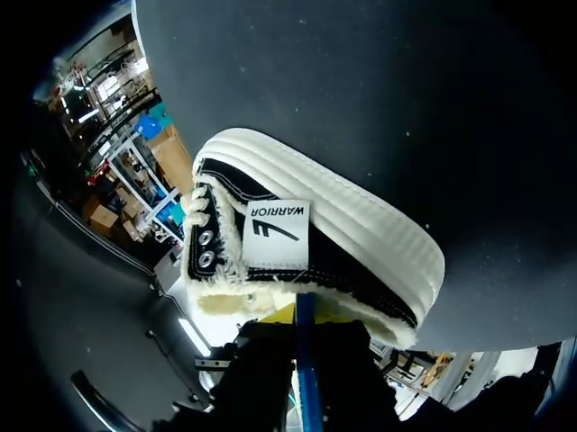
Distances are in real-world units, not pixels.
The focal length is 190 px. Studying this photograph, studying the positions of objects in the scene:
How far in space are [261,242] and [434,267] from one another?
89mm

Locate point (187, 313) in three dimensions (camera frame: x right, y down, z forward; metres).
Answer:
(-2.171, 1.617, 2.892)

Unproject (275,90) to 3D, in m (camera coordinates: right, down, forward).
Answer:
(-0.014, -0.079, 0.086)

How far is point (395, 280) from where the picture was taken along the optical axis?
0.07 meters

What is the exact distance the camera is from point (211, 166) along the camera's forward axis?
13.8 centimetres

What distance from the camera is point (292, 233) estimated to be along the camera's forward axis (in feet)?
0.30

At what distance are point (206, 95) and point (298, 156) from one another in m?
0.13

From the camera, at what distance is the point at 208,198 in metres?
0.13

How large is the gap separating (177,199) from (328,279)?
3.10 metres

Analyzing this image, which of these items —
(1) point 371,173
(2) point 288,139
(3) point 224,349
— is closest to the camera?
(1) point 371,173

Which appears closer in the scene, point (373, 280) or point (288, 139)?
point (373, 280)

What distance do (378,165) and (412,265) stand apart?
50mm

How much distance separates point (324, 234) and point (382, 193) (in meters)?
0.04

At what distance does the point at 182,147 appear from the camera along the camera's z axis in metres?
0.65

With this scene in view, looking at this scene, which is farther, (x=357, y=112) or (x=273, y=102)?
(x=273, y=102)

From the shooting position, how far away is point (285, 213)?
96mm

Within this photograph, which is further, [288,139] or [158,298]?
[158,298]

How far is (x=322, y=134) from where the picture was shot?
0.09m

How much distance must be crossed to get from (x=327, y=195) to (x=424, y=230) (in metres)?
0.05

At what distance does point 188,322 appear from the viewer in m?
2.81

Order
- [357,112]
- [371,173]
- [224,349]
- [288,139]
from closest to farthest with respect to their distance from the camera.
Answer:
[357,112], [371,173], [288,139], [224,349]

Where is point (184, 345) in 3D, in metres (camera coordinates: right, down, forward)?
(-2.103, 2.101, 2.472)

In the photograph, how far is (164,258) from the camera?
3.19m
